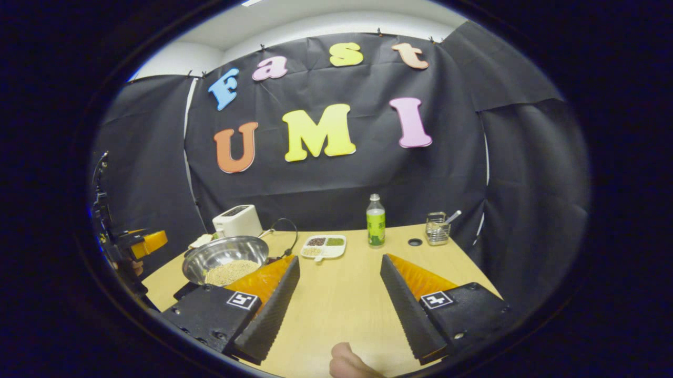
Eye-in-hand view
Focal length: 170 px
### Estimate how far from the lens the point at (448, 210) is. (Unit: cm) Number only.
76.8

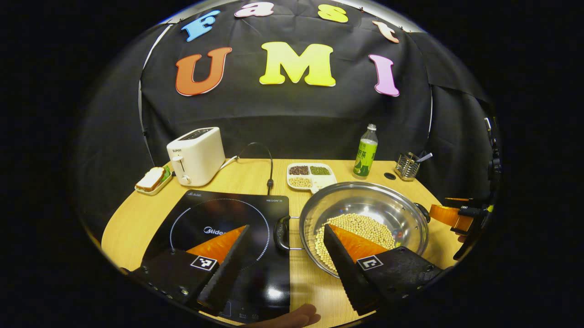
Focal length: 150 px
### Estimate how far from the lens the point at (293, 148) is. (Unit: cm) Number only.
67.7

